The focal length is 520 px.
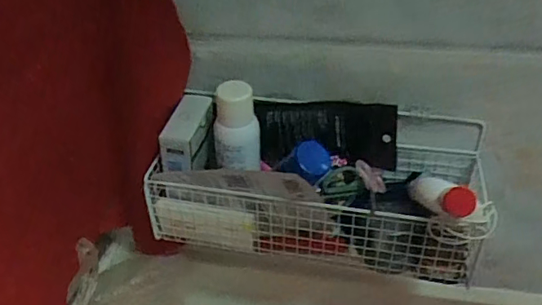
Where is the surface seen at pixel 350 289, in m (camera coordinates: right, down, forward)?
(0.102, 0.175, 0.662)

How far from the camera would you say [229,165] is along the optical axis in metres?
0.514

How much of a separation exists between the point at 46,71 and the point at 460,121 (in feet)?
1.441

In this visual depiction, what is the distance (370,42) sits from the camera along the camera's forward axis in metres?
0.463

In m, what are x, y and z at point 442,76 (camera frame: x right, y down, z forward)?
(0.159, -0.071, 0.478)

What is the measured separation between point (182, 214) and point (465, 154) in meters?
0.289

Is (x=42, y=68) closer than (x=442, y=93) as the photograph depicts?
No

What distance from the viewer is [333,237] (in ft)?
1.584

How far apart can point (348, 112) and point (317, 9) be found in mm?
105

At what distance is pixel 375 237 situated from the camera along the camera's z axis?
0.471 meters

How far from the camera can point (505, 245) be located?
0.574 metres

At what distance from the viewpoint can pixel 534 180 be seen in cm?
51.7

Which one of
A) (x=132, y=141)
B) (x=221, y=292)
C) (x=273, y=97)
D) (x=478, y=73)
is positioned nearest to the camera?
(x=478, y=73)

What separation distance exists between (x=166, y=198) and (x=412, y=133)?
253 mm

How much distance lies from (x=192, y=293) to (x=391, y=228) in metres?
0.338

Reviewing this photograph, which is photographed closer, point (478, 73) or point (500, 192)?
point (478, 73)

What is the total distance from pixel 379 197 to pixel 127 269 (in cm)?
36.0

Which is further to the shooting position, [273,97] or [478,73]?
[273,97]

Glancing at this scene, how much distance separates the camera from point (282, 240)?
500mm

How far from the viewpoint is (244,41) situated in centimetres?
49.2

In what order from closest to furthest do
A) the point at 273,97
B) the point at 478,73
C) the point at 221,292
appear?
the point at 478,73
the point at 273,97
the point at 221,292

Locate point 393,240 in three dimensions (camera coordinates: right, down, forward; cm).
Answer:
(11.0, 8.0, 46.8)

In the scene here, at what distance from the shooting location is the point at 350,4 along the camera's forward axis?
17.28 inches
